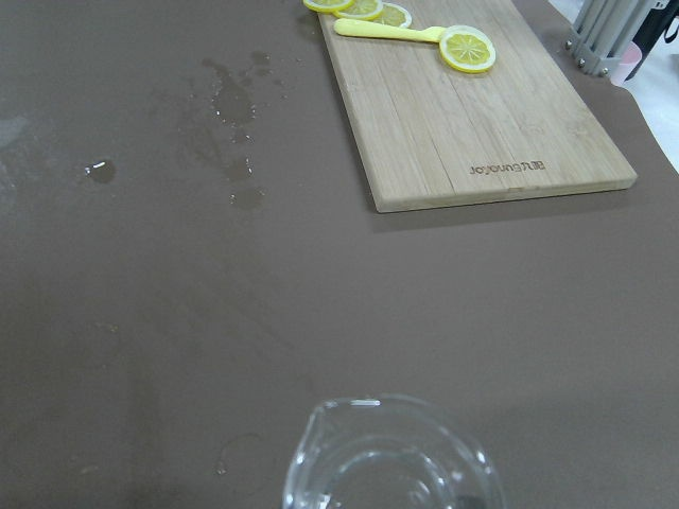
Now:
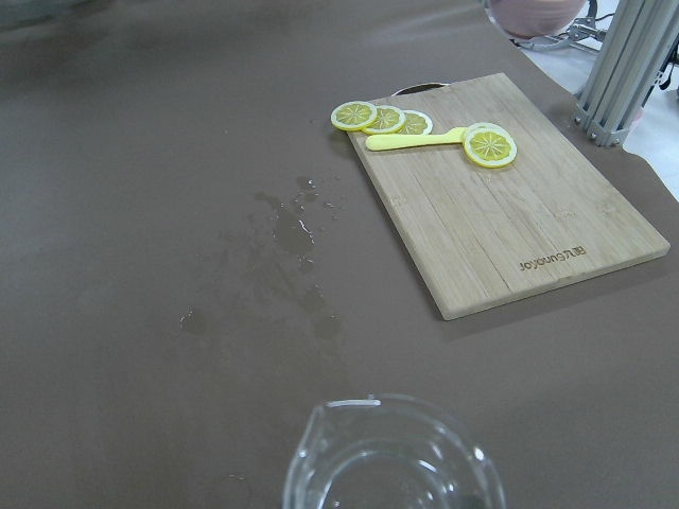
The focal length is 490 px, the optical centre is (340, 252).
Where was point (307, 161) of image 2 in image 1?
[268, 37]
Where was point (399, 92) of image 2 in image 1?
out of view
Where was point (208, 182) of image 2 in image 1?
[154, 40]
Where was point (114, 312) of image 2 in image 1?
[15, 147]
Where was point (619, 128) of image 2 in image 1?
[609, 56]
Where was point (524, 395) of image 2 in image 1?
[445, 295]
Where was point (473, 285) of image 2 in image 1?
[415, 179]
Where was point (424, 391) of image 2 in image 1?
[337, 276]
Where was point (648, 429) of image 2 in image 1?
[570, 349]
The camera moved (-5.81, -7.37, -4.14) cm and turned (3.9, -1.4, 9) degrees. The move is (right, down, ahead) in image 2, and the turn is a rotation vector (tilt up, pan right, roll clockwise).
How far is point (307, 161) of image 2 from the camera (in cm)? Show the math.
Match in image 1: (268, 37)
Lens distortion: small
With the camera's turn undone = (268, 37) rotated by (-3.9, 1.4, -9) degrees = (253, 89)
Disparity in y = 89 − 161 = -72 px
Pixels from centre = 89 − 252 = -163 px
Depth = (focal length × move down − pixels from centre × move ahead) ÷ disparity = (490 × (-7.37) − (-163) × (-4.14)) ÷ (-72) = (-3611.3 − 674.82) ÷ (-72) = -4286.12 ÷ (-72) = 59.5 cm
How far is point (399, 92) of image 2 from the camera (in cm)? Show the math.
Match in image 1: out of view, so can't triangulate
Estimated depth ≈ 66.9 cm
